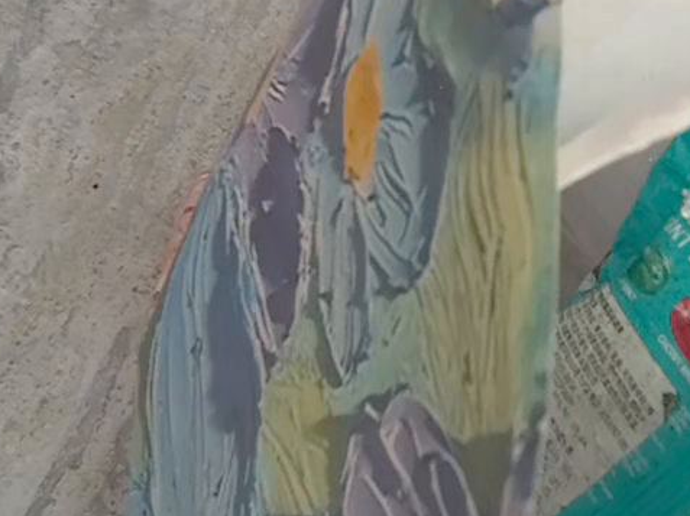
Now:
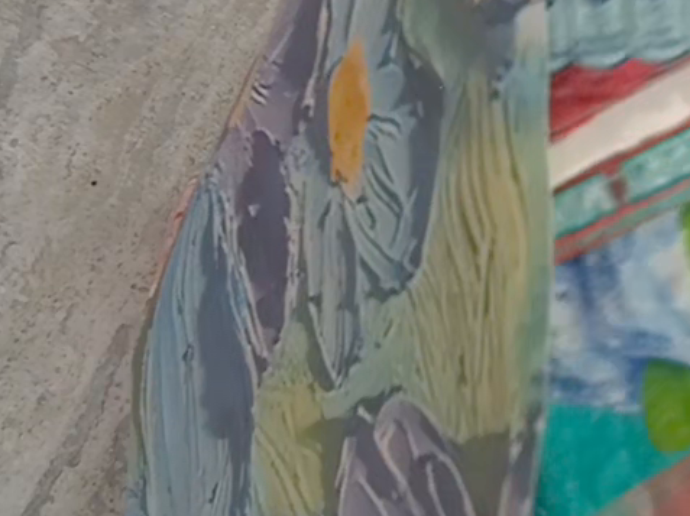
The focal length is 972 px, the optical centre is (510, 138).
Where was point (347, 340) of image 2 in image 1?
[356, 337]
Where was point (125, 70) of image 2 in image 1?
[126, 73]
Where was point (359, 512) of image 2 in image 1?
[363, 509]
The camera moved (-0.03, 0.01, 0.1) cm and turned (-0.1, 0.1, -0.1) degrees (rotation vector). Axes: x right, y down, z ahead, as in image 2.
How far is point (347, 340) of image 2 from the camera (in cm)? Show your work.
Same point in image 1: (356, 337)
Lens distortion: small, but non-square pixels can throw off triangulation
Depth by eye ~ 11.4 cm
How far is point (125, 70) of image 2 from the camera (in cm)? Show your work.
Same point in image 1: (126, 73)
Lens distortion: small
Corrected for the turn = (126, 73) rotated by (0.1, -0.1, 0.1) degrees = (124, 71)
Shift in x = 124 - 125 = -1 px, too small to triangulate
Depth by eye ~ 34.8 cm
